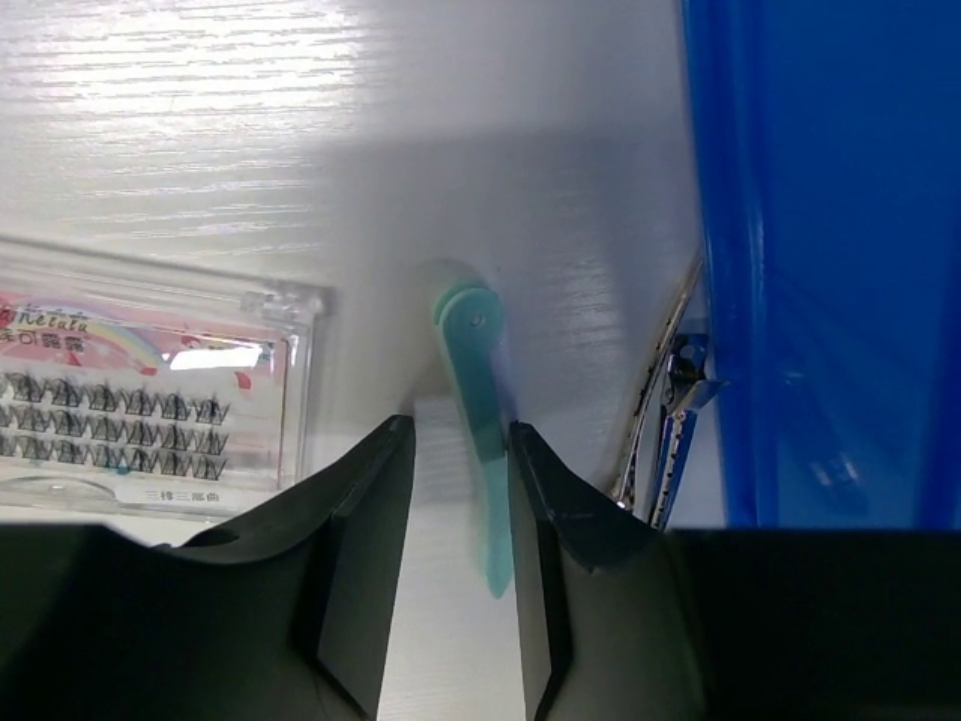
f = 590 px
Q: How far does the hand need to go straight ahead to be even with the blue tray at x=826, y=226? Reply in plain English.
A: In the pointing direction, the distance still to close between the jaws and the blue tray at x=826, y=226 is 2.3 cm.
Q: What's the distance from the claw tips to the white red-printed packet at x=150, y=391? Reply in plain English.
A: Distance from the fingertips to the white red-printed packet at x=150, y=391: 7.4 cm.
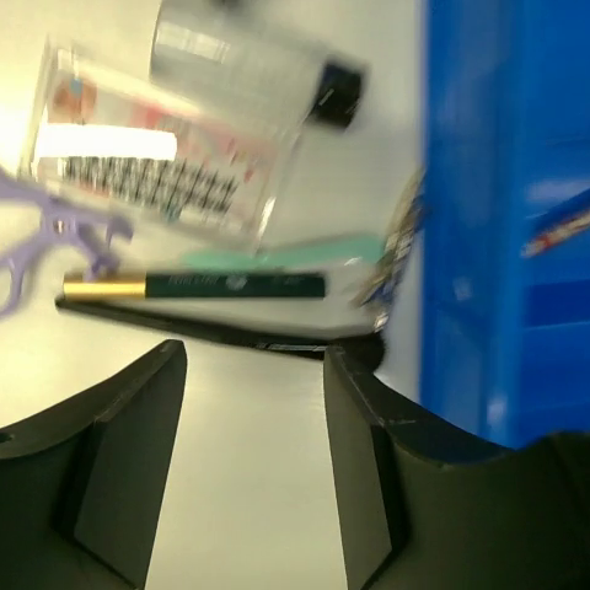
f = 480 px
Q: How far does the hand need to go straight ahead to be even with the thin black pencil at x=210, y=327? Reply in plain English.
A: In the pointing direction, the distance still to close between the jaws and the thin black pencil at x=210, y=327 is 7.0 cm.
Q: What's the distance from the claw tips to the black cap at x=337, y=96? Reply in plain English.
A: Distance from the fingertips to the black cap at x=337, y=96: 12.4 cm.
